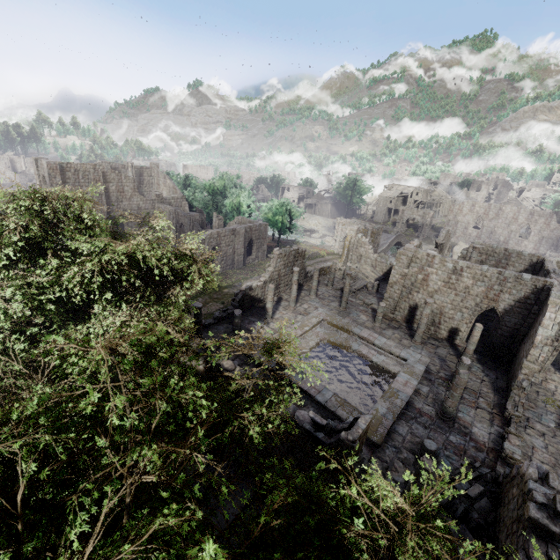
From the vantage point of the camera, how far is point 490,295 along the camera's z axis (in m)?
21.6

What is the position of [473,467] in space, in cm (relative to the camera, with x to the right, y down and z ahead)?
(923, 893, 1349)

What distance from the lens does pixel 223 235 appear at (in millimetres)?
36293

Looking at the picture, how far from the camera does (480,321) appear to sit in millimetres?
27450

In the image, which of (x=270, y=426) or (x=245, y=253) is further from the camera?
(x=245, y=253)

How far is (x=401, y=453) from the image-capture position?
14068 millimetres

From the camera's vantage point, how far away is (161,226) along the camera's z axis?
17.5 m

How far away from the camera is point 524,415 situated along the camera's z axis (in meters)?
17.2

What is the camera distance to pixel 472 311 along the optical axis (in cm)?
2266

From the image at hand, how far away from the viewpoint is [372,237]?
150 ft

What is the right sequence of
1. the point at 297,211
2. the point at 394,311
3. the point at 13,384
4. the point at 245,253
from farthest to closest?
the point at 297,211 → the point at 245,253 → the point at 394,311 → the point at 13,384

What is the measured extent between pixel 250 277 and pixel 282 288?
9.33 metres

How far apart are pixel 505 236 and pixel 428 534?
7189 cm

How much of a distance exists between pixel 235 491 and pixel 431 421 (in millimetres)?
11261

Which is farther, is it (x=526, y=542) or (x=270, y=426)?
(x=526, y=542)

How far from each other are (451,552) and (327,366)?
53.6 ft

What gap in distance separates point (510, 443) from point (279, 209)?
133ft

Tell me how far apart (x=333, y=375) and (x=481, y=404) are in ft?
30.1

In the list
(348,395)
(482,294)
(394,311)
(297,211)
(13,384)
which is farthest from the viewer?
(297,211)

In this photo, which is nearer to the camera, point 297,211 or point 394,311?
point 394,311

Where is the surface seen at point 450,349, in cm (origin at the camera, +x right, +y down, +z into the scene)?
(1392, 564, 2303)

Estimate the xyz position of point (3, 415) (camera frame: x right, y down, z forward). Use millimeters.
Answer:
(-3553, 1739, 3633)

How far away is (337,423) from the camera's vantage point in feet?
41.5
